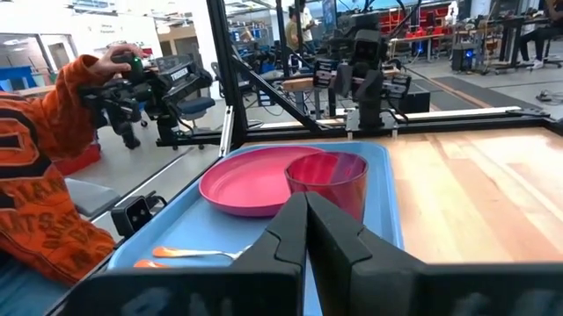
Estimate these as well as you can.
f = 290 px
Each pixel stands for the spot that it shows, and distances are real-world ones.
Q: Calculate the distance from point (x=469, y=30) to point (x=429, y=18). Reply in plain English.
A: roughly 0.62 m
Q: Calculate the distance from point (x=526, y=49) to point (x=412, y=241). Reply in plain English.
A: roughly 5.55 m
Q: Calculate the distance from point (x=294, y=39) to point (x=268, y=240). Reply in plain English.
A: roughly 2.67 m
